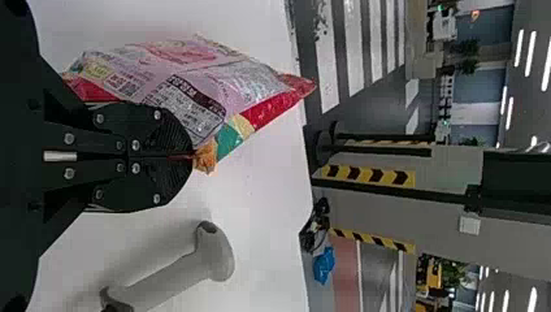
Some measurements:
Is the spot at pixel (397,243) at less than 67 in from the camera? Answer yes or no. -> No
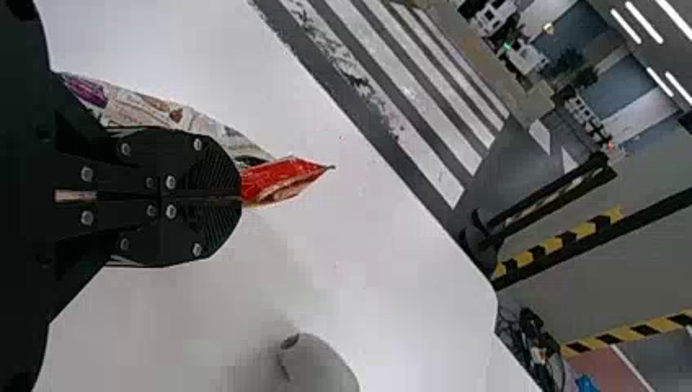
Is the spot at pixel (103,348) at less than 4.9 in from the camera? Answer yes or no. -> No
